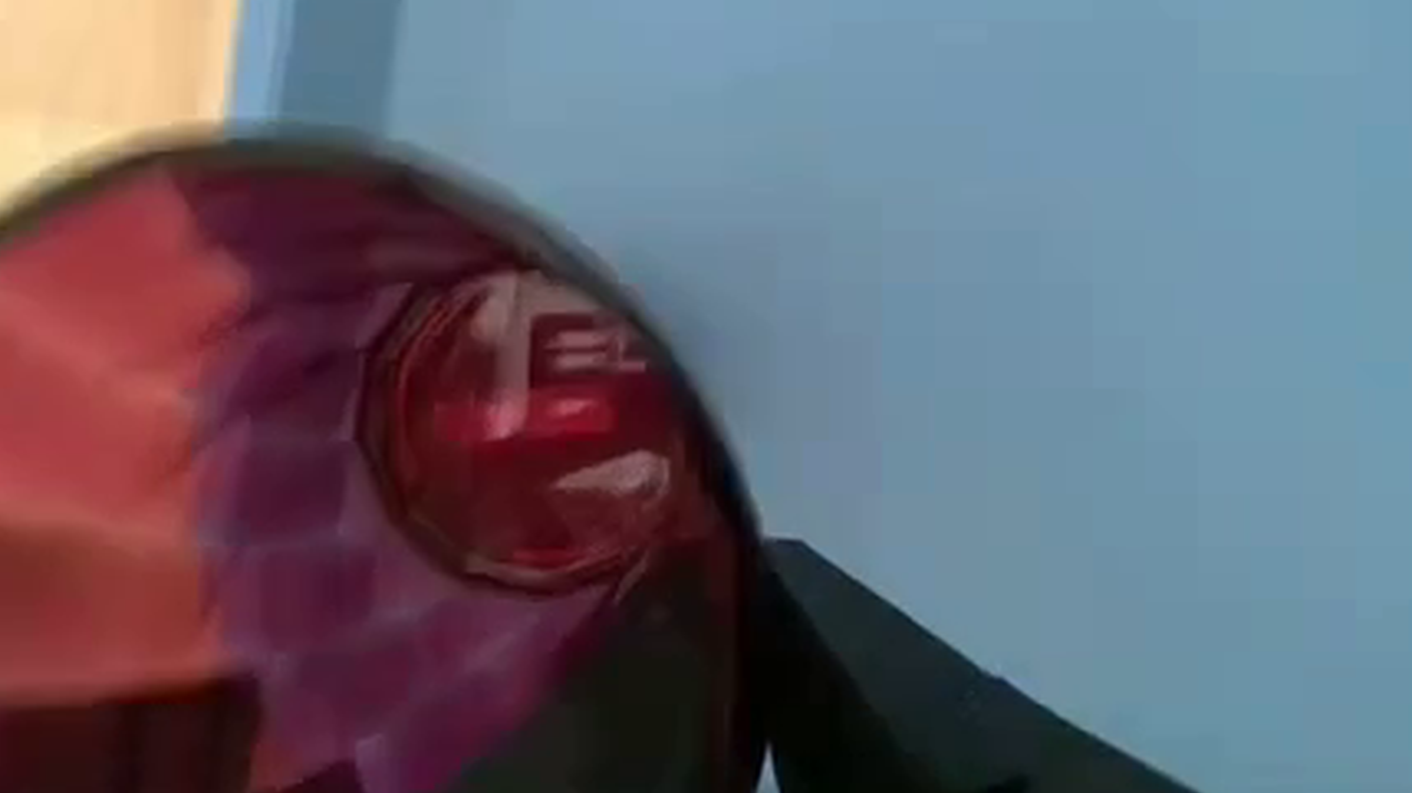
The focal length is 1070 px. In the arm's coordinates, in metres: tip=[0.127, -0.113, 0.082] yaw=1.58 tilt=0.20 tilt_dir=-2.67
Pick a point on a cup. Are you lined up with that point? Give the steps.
Cup: pixel (294, 521)
Spot straight below the gripper: (728, 419)
Offset right in the picture ≈ -0.044 m
Offset up in the picture ≈ 0.007 m, ignoring height (the point only appears below the landing spot because of the viewpoint)
Picture right, in the arm's axes = (cos(yaw), sin(yaw)) = (cos(1.58), sin(1.58)) = (-0.009, 1.000)
Picture up, in the arm's axes = (-sin(yaw), cos(yaw)) = (-1.000, -0.009)
Move = offset right × picture right + offset up × picture up = -0.044 × (-0.009, 1.000) + 0.007 × (-1.000, -0.009) = (-0.007, -0.044) m
New position = tip + move = (0.127, -0.113) + (-0.007, -0.044) = (0.120, -0.157) m
Length of the move = √((-0.007)² + (-0.044)²) = 0.045 m
Lined up (within 0.02 m)? 0.045 ≥ 0.02, so no
